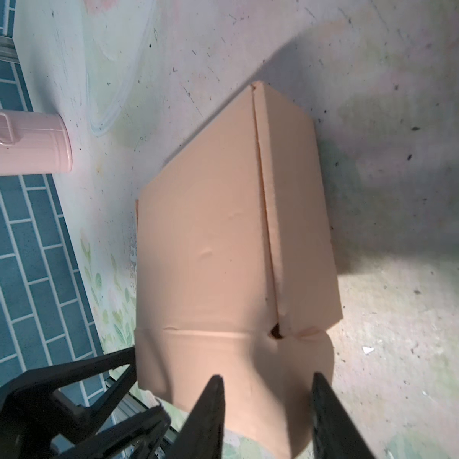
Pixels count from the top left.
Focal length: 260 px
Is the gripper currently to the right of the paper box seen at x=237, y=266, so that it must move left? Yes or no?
yes
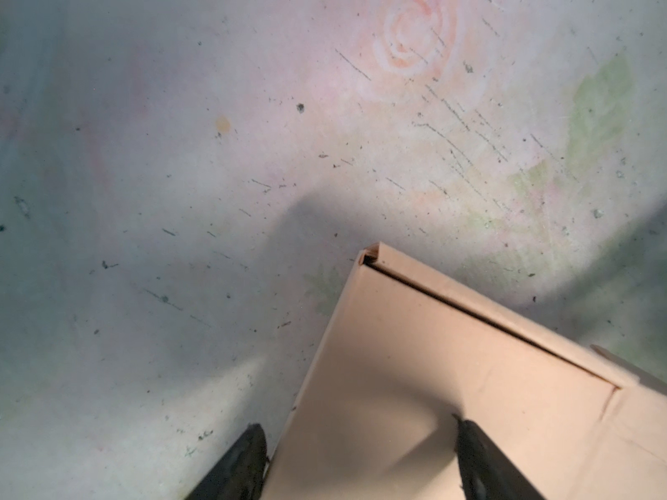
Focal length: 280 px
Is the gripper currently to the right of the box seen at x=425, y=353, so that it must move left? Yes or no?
no
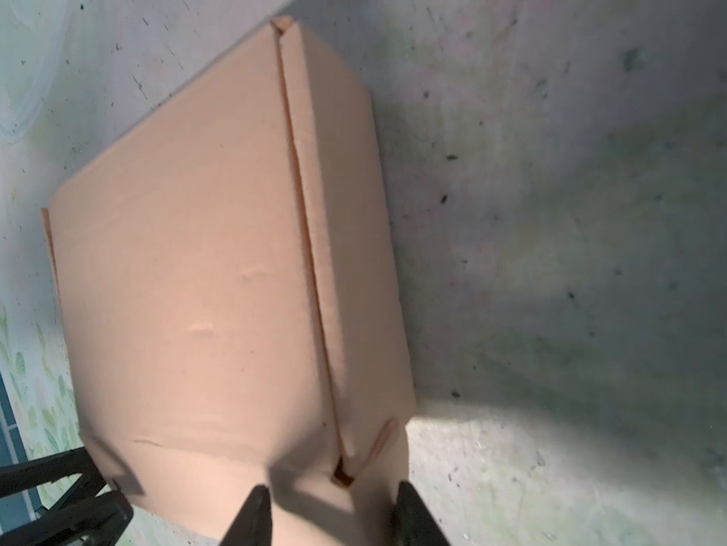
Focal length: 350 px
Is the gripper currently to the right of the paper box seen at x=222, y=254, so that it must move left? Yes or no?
yes
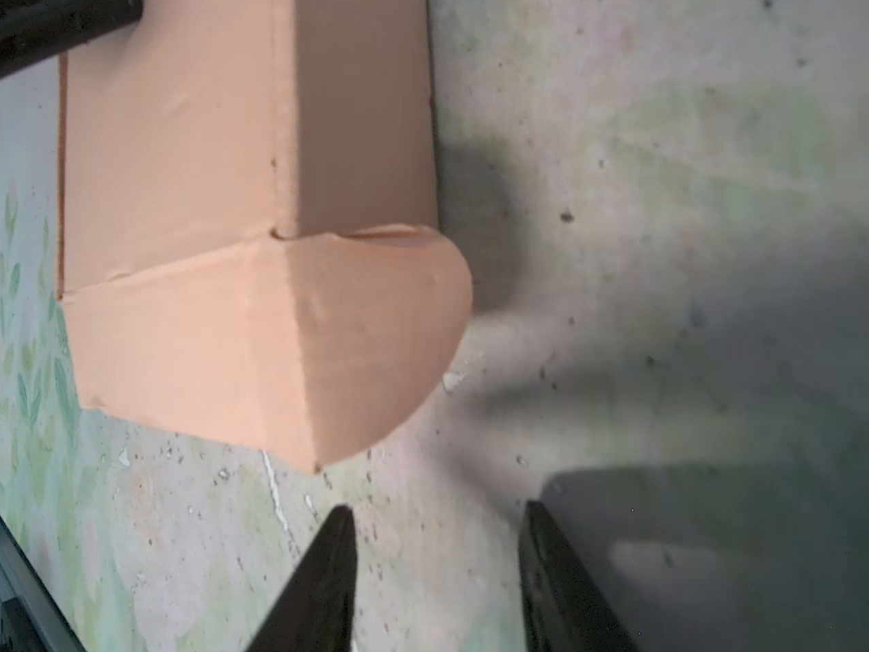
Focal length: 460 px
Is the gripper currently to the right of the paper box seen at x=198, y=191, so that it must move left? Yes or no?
yes
